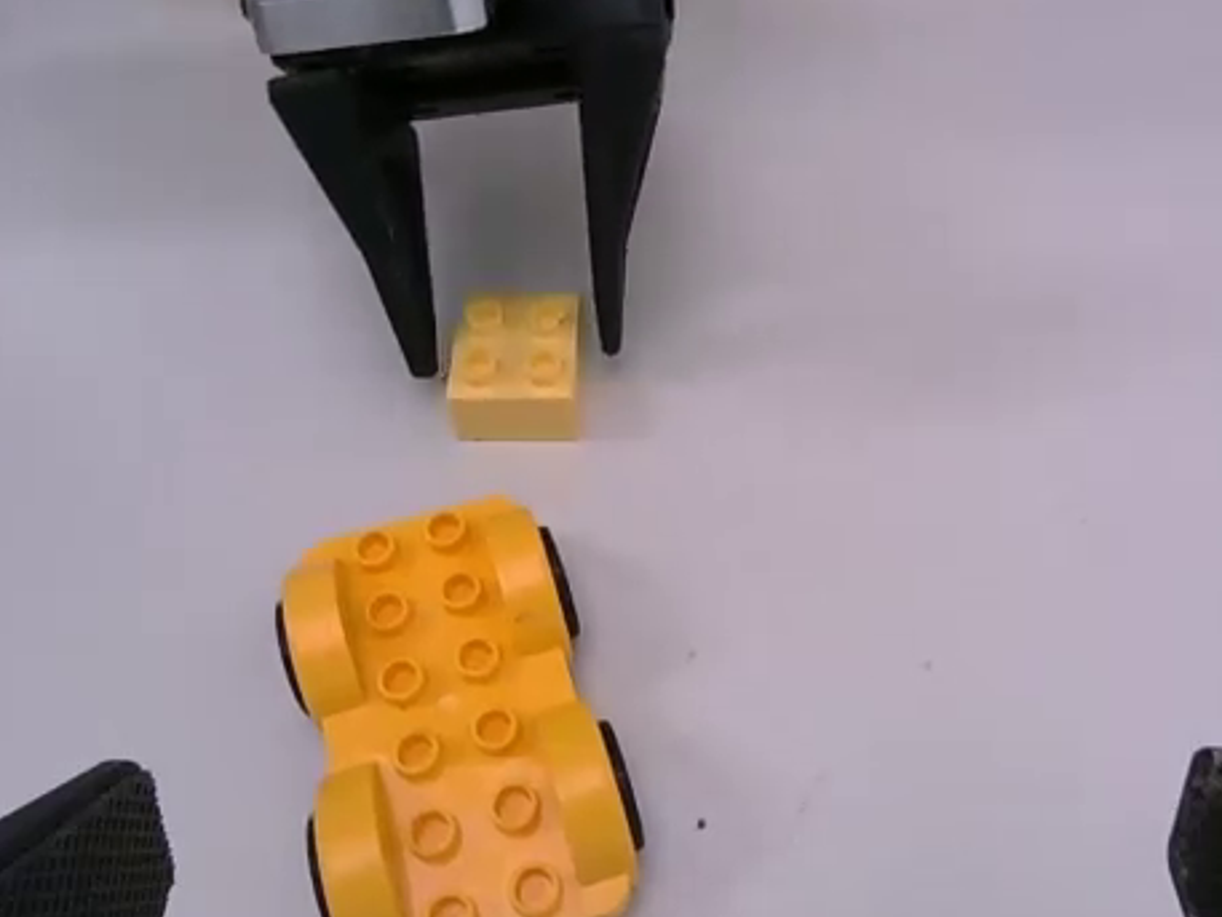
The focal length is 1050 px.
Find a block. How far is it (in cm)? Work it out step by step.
Pixel: (514, 346)
Endpoints: (513, 298), (513, 439)
Size in the image = 439 − 298 = 141 px
True size ≈ 3.7 cm
Distance from the camera = focal length × true size ÷ size in the image = 1050 × 3.7 ÷ 141 = 27.6 cm
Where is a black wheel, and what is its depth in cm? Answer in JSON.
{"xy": [616, 760], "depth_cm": 20.9}
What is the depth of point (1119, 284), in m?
0.306
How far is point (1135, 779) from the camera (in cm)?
22.4
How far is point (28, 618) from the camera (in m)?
0.245
